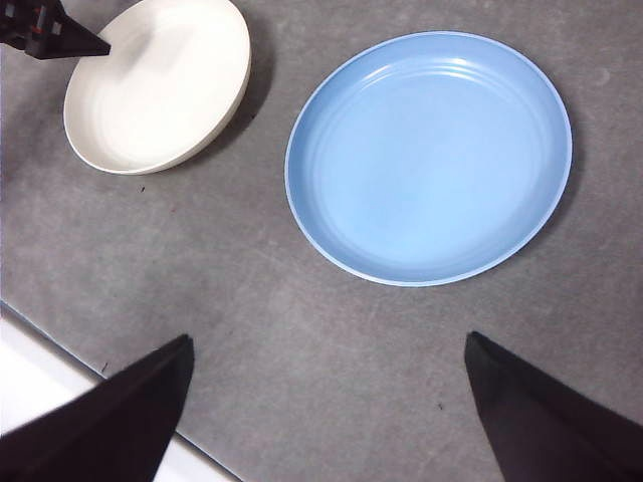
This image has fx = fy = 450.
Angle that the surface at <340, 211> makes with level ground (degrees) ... 7
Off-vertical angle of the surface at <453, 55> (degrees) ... 47
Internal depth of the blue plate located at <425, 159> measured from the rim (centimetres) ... 2.2
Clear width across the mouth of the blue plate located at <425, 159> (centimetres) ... 18.8
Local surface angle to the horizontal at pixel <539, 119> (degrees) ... 37
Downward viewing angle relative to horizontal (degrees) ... 64
